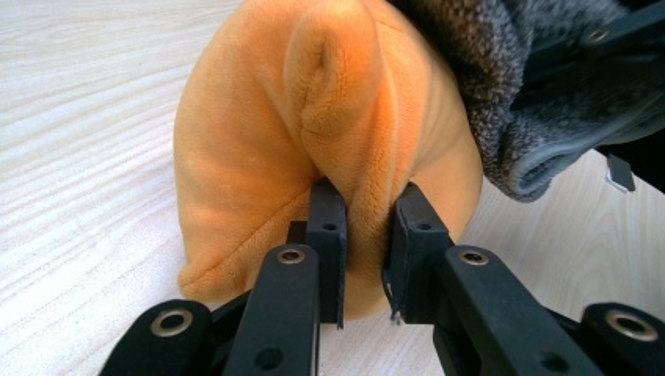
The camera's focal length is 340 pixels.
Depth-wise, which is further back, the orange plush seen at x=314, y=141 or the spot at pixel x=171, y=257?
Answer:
spot at pixel x=171, y=257
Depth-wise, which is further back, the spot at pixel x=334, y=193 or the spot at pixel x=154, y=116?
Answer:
spot at pixel x=154, y=116
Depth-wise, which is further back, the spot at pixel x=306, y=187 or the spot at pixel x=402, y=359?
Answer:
spot at pixel x=402, y=359
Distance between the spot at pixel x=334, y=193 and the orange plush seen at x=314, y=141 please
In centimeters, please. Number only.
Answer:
1.7
